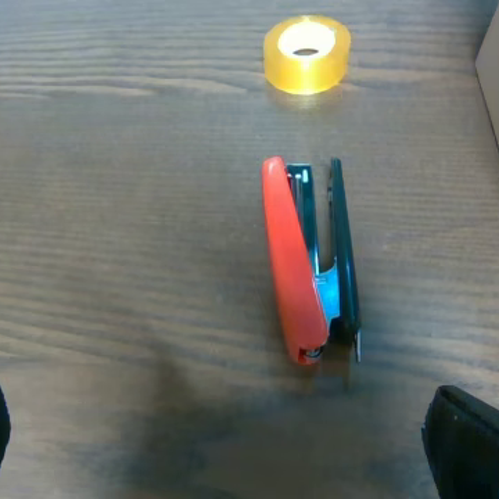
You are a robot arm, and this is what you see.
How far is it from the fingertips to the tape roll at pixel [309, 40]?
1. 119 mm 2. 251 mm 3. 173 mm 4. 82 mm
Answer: 2
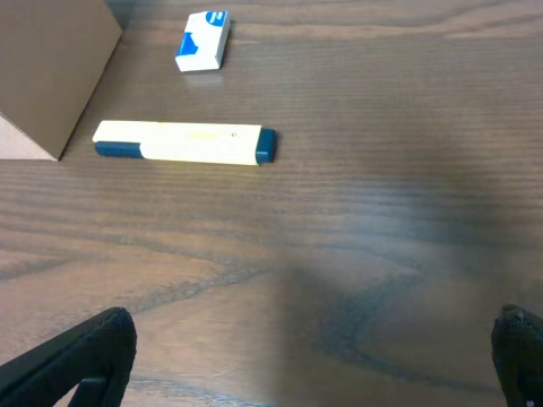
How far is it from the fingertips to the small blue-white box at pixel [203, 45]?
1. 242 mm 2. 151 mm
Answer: 1
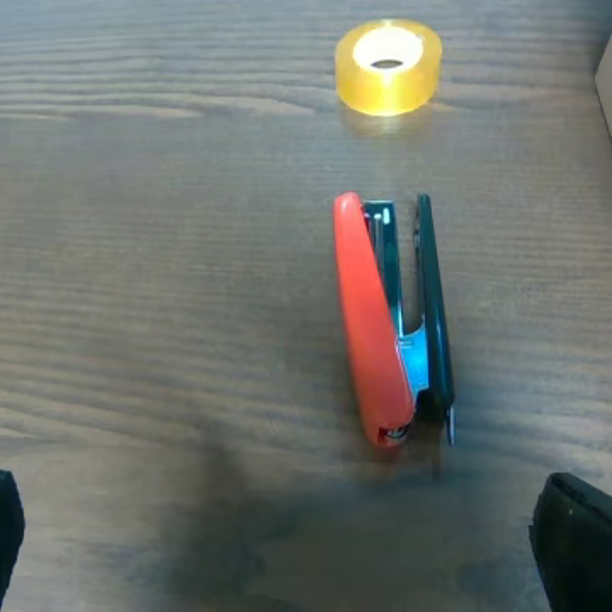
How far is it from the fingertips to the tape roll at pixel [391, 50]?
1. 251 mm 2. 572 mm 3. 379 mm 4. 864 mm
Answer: 1
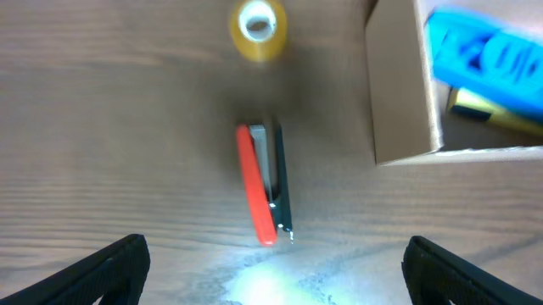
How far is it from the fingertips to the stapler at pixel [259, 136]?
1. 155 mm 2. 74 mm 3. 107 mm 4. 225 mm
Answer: 1
